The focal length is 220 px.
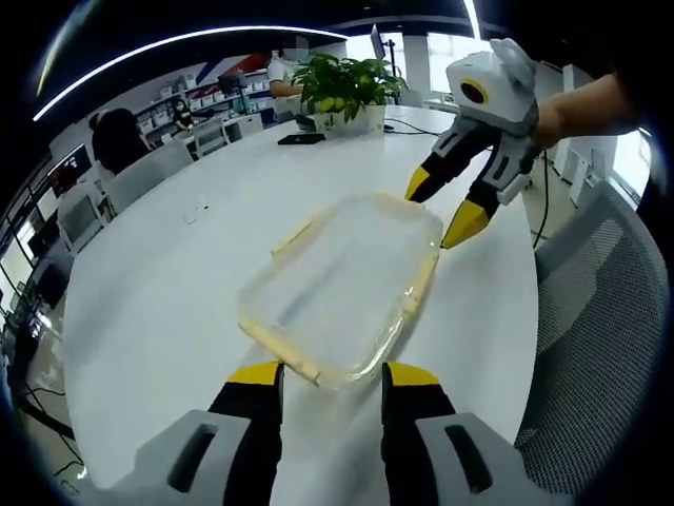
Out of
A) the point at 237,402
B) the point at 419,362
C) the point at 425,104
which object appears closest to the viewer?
the point at 237,402

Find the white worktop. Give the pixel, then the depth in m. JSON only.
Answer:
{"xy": [169, 285], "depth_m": 0.263}

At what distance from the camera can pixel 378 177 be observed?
0.418 meters

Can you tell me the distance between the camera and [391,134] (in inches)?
26.93

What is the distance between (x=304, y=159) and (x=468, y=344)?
1.789 ft

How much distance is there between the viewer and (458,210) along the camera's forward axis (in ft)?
0.529

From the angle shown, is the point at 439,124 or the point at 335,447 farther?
the point at 439,124

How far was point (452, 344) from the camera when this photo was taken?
173mm

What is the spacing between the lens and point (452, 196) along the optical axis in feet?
1.155

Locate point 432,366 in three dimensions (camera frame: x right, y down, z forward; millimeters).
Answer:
(85, 90, 162)

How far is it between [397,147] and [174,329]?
0.664m

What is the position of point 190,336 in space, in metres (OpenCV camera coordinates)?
(-0.160, 0.084, 0.201)

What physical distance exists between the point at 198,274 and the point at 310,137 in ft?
2.038

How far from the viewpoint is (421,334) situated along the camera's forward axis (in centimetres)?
18.5

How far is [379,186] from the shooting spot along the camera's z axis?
15.41 inches

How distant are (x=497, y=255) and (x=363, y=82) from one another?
646mm

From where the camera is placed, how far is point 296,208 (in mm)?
361

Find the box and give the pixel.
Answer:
(339,290)

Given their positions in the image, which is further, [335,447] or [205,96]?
[205,96]
